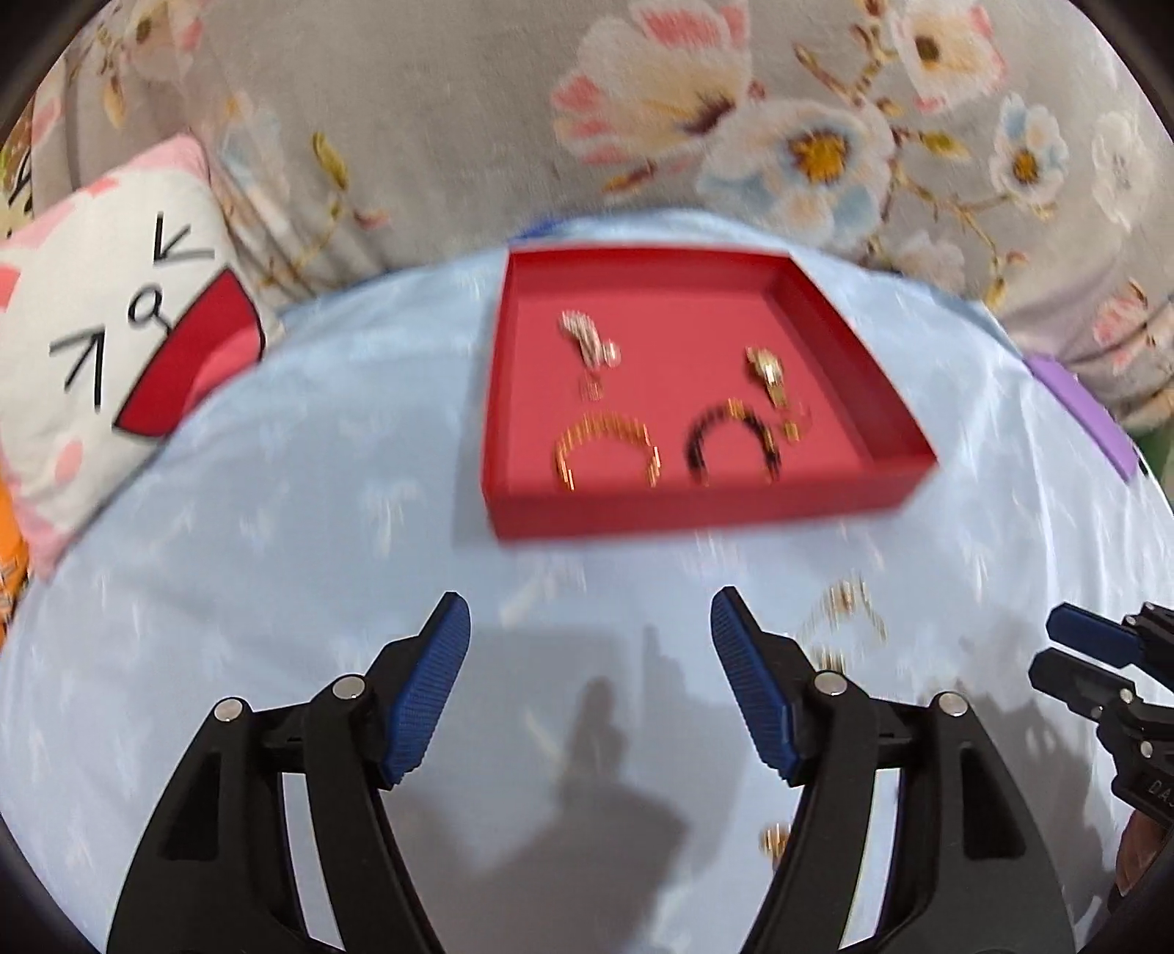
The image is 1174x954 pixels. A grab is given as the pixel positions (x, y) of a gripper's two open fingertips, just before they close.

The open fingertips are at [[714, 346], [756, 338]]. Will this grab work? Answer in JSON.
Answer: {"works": false, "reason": "misses"}

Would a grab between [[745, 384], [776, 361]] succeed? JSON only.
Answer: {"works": true}

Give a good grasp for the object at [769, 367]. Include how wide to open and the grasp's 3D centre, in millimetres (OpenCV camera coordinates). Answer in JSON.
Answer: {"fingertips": [[737, 391], [782, 357]], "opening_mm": 63, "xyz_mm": [124, -74, 299]}

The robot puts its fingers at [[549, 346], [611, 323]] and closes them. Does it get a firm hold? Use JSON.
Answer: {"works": true}

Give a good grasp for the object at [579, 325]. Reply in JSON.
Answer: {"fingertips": [[553, 347], [615, 333]]}

